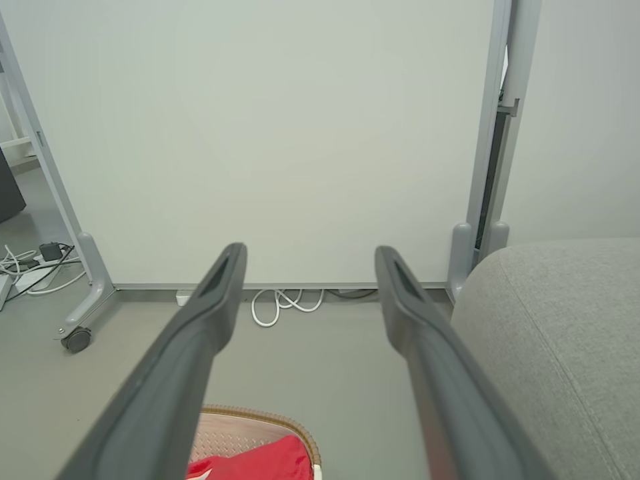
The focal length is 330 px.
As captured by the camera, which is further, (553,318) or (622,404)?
(553,318)

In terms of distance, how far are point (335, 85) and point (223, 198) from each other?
0.35m

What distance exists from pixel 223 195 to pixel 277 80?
28.3cm

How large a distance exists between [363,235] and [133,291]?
749mm

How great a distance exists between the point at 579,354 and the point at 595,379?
0.03 metres

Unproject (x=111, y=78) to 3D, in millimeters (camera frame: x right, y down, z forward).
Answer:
(-434, -336, 654)

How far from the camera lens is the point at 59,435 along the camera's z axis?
1.963ft

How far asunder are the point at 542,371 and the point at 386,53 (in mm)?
558

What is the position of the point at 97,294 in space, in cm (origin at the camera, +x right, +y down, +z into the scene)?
(-60.6, 14.8, 86.7)

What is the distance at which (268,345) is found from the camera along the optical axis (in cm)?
77.6

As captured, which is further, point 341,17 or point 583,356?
point 341,17

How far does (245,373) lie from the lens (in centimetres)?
70.6

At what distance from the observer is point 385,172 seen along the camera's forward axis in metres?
0.70

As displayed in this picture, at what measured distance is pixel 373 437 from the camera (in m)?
0.57

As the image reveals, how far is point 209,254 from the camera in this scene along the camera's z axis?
835 mm

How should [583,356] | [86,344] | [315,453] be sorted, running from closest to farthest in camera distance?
[583,356] → [315,453] → [86,344]

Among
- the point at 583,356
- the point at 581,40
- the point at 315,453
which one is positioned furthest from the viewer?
the point at 581,40

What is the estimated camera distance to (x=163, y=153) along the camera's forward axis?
2.364 ft

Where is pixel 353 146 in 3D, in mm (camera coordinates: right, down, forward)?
(70, -195, 678)

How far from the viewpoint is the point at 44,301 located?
0.99m

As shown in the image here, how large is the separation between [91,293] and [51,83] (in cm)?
52.7

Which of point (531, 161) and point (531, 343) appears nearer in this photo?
point (531, 343)

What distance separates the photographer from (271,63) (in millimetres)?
617
